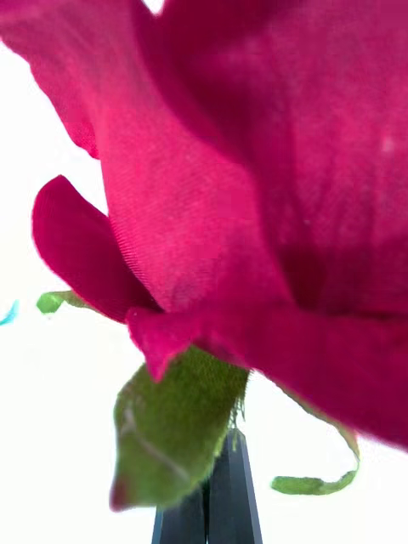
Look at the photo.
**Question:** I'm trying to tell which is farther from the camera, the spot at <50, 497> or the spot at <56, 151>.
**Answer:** spot at <50, 497>

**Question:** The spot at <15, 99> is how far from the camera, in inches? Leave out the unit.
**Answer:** 7.3

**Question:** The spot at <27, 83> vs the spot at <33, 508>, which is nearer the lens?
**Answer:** spot at <27, 83>

